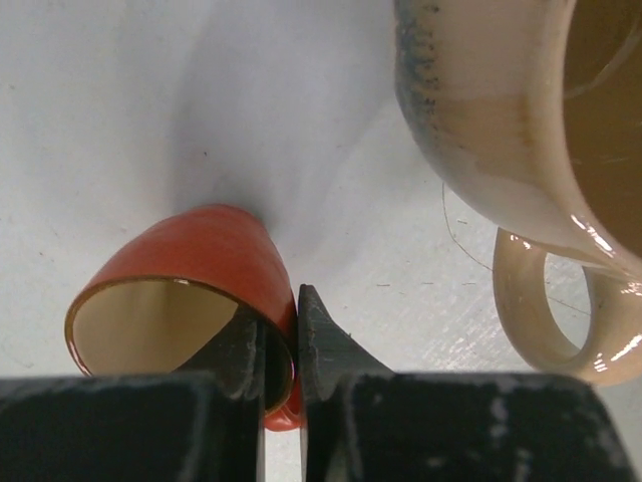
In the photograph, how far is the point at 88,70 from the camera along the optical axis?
5.27 inches

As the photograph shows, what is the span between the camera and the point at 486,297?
0.182 meters

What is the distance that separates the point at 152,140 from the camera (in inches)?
5.71

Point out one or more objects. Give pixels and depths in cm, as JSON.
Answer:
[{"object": "small red cup", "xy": [187, 251], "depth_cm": 11.1}, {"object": "tan mug", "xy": [509, 132], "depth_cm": 6.6}]

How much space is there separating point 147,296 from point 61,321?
0.214ft

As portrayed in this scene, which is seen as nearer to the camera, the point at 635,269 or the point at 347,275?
the point at 635,269

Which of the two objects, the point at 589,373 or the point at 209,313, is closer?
the point at 589,373

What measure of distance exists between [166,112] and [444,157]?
0.097 metres

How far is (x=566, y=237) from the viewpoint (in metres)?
0.074

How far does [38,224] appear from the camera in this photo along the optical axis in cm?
15.6

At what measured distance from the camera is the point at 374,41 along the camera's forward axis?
136 millimetres

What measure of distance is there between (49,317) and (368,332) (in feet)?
0.449

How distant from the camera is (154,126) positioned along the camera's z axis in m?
0.143

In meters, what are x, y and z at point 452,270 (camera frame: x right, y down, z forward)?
(0.052, 0.012, 0.176)

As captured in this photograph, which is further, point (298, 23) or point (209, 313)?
point (209, 313)

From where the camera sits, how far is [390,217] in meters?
0.164

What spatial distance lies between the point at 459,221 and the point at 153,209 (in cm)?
11.5

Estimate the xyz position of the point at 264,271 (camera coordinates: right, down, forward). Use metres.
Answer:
(-0.016, 0.009, 0.121)
